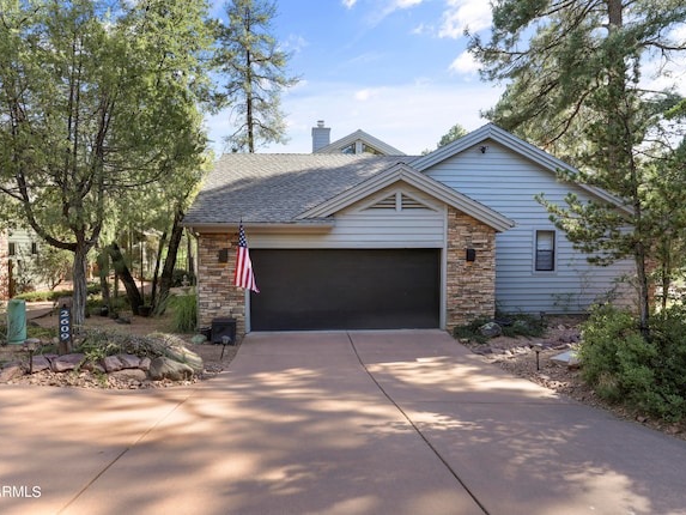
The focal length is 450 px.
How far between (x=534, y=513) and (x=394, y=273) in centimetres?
776

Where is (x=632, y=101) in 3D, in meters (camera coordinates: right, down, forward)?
(4.04, -2.18, 6.37)

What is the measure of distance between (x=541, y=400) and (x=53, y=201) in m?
8.55

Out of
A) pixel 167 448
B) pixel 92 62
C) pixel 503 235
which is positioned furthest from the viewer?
pixel 503 235

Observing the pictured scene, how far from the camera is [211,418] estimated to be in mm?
4850

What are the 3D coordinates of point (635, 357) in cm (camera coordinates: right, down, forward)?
(357, 122, 558)

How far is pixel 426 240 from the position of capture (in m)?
10.5

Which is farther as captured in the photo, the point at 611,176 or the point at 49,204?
the point at 49,204

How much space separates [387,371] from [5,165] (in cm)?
701

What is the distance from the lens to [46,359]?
6352mm

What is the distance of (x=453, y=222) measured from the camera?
10.5 meters

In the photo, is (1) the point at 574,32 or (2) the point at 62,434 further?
(1) the point at 574,32

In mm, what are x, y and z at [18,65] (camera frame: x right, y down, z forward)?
(-5215, -3088, 7214)

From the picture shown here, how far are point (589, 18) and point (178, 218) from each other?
1503 centimetres

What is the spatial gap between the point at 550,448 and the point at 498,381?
2.58m

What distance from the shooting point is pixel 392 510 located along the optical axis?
3.12 meters

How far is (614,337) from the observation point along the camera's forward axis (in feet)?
20.5

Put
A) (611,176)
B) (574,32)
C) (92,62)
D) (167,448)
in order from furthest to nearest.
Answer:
(574,32)
(92,62)
(611,176)
(167,448)

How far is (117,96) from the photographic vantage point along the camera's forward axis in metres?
7.92

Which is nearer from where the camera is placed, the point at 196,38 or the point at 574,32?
the point at 196,38

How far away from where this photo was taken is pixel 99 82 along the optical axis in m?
7.65

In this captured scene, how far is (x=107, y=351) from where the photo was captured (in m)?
6.70

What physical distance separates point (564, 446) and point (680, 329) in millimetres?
2596
